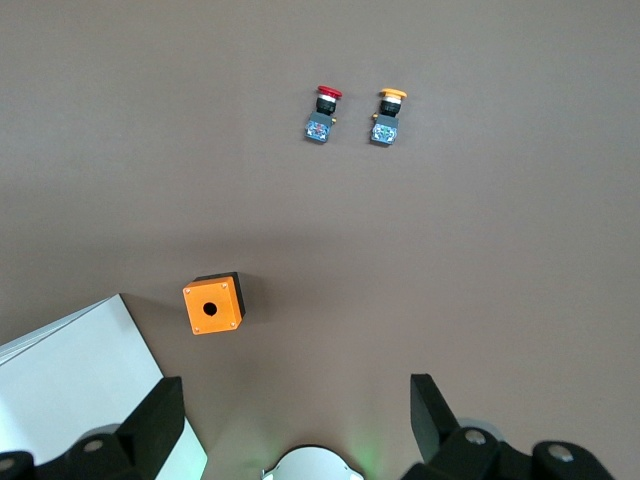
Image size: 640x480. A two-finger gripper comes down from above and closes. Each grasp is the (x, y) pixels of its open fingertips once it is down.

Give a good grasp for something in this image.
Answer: [[302, 121], [336, 133]]

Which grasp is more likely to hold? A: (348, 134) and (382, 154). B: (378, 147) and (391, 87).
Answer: B

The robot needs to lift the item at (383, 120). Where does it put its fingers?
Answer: [[370, 113], [403, 122]]

